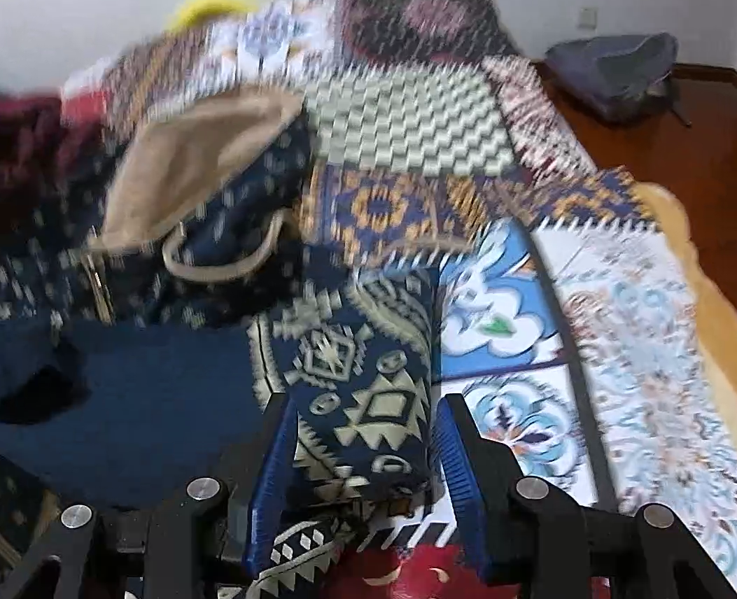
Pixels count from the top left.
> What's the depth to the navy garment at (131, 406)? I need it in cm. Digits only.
23.1
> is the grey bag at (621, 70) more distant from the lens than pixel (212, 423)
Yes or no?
Yes.
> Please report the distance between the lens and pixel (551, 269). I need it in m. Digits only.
0.218
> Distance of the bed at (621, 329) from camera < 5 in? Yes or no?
No.
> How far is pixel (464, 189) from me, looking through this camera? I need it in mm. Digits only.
371
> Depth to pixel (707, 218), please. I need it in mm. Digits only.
887
